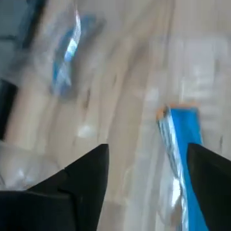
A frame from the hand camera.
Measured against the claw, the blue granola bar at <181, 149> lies right.
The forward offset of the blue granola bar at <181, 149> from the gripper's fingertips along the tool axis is 0.07 m.
